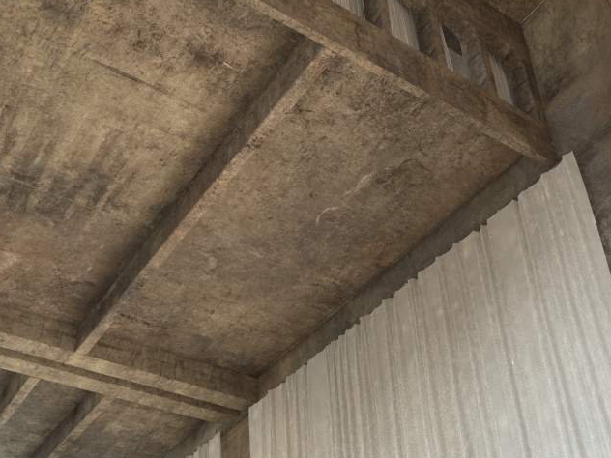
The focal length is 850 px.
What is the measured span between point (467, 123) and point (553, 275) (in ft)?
6.89

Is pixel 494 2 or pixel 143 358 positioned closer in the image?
pixel 494 2

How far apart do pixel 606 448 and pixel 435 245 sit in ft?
15.4

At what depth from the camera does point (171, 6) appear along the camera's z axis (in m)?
9.83

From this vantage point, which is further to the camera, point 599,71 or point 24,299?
point 24,299

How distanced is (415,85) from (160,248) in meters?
4.28

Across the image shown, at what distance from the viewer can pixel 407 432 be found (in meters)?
11.5

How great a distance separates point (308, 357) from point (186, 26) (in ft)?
21.7

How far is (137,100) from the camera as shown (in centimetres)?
1080

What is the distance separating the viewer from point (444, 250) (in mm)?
12615

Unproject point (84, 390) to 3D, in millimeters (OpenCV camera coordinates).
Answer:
(-4280, 3096, 16093)

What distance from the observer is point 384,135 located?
11480mm

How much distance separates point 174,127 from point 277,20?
2.41 m

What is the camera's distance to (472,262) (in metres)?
11.7

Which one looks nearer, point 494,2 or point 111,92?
point 111,92

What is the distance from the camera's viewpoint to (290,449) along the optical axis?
1395 centimetres

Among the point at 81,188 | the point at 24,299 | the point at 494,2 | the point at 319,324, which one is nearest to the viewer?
the point at 81,188

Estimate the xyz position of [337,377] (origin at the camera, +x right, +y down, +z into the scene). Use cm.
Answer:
(52, 235, 1344)

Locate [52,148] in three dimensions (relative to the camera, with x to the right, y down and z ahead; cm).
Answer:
(-328, -103, 1129)

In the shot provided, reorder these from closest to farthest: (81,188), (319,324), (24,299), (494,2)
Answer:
(81,188) → (494,2) → (24,299) → (319,324)

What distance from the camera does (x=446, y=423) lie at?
11001 mm

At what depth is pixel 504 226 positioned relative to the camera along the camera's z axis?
37.6 feet

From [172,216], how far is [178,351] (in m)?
3.93
